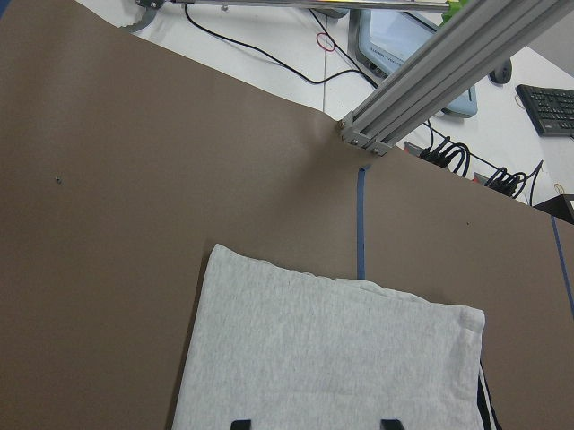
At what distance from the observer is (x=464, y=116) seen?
868mm

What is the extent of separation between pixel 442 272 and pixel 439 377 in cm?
12.8

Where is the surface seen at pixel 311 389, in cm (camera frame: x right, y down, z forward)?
(2.2, 15.6, 37.8)

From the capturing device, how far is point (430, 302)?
491 mm

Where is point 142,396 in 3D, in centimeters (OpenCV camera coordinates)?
(-10.9, 13.4, 31.1)

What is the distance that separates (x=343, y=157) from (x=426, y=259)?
16.3 cm

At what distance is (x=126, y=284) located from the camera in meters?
0.336

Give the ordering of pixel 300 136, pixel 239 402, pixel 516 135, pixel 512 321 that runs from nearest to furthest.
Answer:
pixel 239 402
pixel 300 136
pixel 512 321
pixel 516 135

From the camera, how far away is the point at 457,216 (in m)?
0.580

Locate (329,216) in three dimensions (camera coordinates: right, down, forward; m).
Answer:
(0.047, -0.001, 0.467)

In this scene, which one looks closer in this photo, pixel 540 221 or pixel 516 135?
pixel 540 221

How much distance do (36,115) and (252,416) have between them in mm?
311

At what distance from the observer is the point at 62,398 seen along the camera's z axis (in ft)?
0.943

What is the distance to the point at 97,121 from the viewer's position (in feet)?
1.239

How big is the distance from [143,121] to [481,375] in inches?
18.28

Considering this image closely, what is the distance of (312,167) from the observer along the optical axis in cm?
48.2

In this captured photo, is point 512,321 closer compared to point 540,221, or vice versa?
point 512,321

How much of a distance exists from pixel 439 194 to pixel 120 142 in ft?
1.364

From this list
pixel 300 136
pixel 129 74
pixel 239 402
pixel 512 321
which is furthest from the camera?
pixel 512 321

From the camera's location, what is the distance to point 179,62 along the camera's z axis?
448 mm

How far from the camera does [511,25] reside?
1.171 ft

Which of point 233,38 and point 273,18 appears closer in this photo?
point 233,38

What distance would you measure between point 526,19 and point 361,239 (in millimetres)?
259
